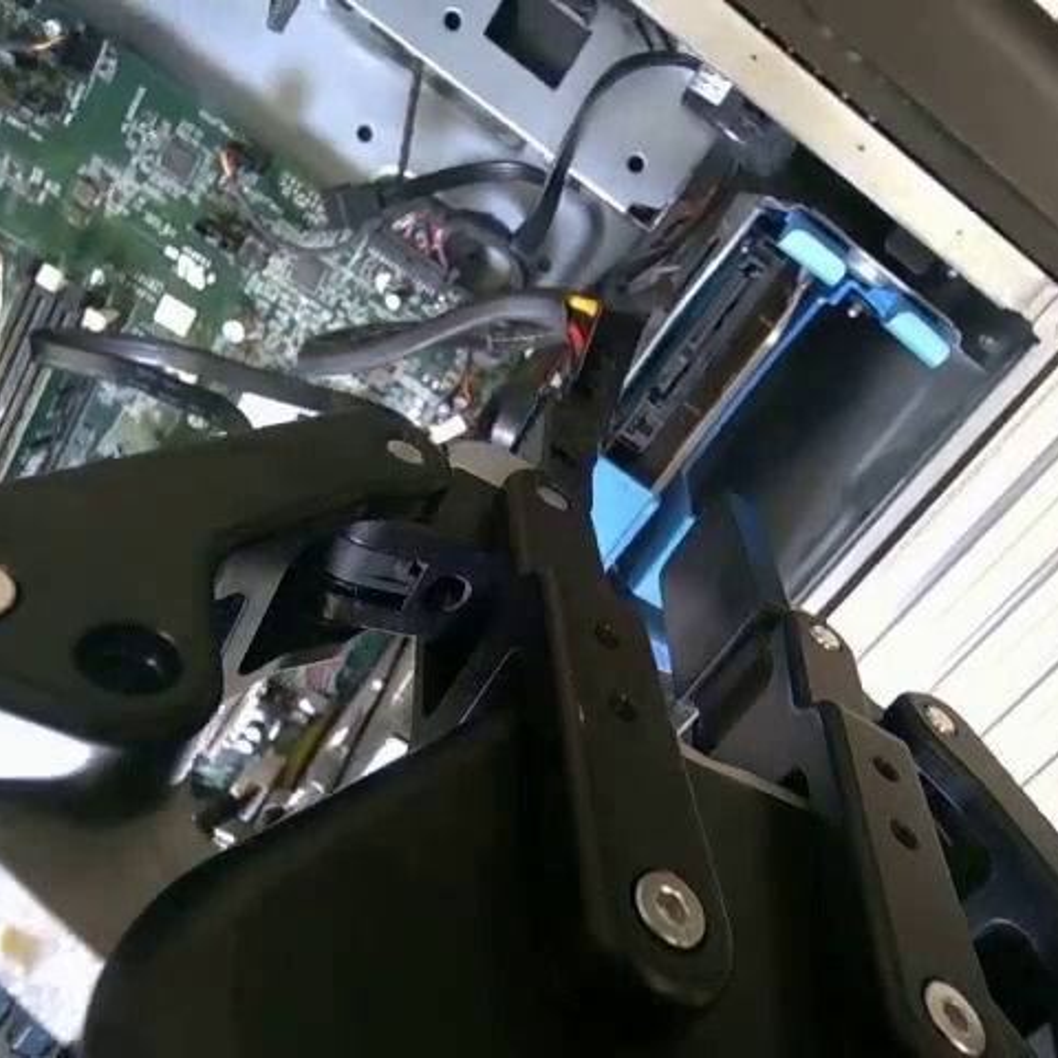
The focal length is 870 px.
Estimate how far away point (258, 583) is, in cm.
8.9
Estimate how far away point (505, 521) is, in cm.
10.8
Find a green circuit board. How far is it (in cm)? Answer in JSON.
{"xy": [102, 186], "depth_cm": 32.4}
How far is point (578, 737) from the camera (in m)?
0.075
